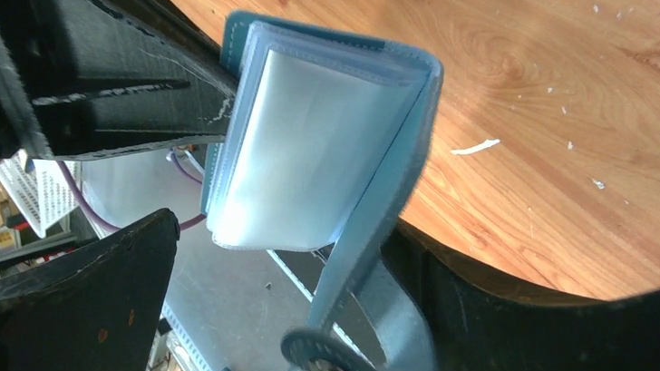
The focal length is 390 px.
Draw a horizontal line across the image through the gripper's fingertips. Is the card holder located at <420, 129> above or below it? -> Above
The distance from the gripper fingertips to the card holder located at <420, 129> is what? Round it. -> About 0.06 m
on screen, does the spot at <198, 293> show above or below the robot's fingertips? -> Below
